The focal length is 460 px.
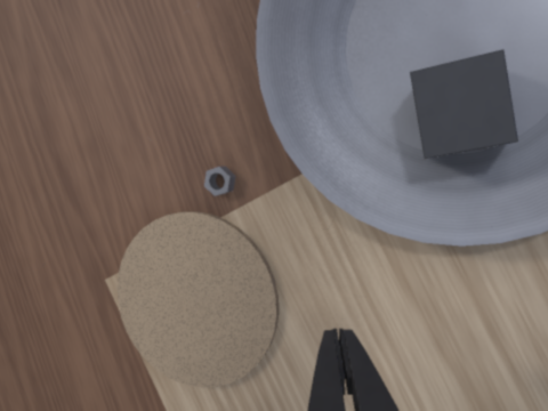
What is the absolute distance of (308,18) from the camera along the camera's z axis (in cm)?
19.6

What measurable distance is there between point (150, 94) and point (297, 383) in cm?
16.5

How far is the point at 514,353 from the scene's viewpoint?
0.625ft

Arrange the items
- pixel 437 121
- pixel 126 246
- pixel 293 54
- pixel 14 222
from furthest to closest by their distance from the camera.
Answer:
1. pixel 14 222
2. pixel 126 246
3. pixel 293 54
4. pixel 437 121

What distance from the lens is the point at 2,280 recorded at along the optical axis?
294 millimetres

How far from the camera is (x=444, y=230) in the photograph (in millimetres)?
178

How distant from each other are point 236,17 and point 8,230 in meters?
0.187

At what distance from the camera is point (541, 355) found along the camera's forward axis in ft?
0.612

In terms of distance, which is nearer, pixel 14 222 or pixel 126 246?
pixel 126 246

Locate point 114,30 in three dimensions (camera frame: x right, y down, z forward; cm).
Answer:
(-8.2, -9.1, 24.7)

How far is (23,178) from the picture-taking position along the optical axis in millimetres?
279

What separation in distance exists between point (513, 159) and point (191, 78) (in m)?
0.154

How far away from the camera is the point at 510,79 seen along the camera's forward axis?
177 mm

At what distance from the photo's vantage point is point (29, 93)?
0.271 meters

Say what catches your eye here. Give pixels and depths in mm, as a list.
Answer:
- cube (464, 105): 154 mm
- nut (212, 184): 231 mm
- coaster (198, 299): 240 mm

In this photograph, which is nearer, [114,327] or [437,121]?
[437,121]

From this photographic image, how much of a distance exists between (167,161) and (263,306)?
8.9cm

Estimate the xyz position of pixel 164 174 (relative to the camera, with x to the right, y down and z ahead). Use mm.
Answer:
(-56, -16, 245)
